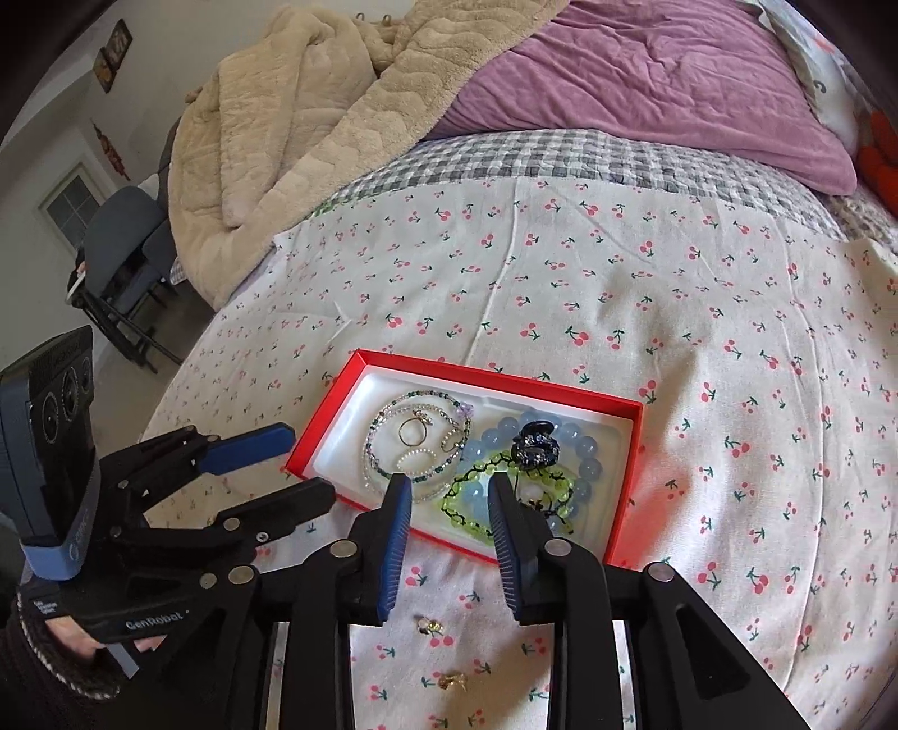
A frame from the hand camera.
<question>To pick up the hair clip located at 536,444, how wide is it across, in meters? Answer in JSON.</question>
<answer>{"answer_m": 0.023}</answer>
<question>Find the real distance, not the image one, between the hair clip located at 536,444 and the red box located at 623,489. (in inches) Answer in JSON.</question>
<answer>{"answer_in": 1.8}</answer>
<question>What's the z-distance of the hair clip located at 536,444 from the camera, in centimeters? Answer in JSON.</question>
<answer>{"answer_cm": 16.0}</answer>
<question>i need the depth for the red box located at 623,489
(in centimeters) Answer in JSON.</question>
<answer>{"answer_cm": 13.6}</answer>
